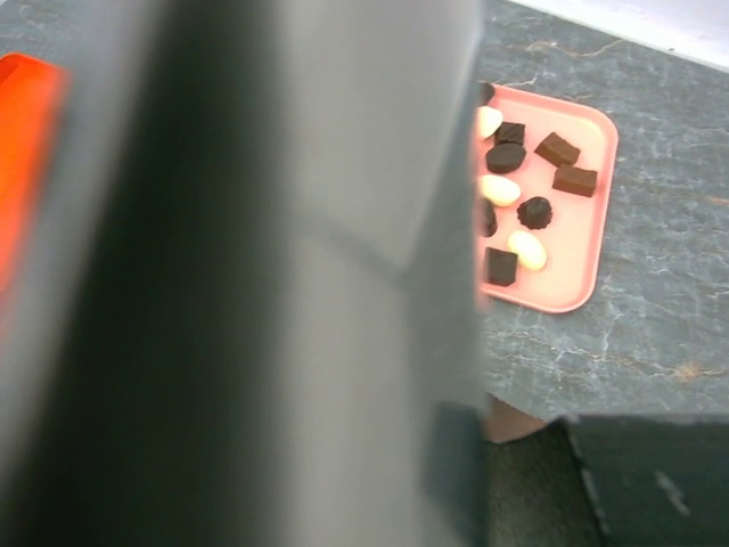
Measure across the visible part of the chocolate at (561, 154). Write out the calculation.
True size ≈ 3.5 cm
Edges: (542, 141), (574, 163)
Size in pixels = sqrt((574 - 542)^2 + (163 - 141)^2) = 39 px
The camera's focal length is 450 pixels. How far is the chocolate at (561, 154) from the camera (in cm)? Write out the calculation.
Depth = focal length * true size / size in pixels = 450 * 3.5 / 39 = 40.4 cm
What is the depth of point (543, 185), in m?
0.41
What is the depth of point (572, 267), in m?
0.37
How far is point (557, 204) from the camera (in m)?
0.40
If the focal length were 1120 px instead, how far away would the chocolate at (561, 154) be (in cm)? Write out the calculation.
Depth = focal length * true size / size in pixels = 1120 * 3.5 / 39 = 100.5 cm
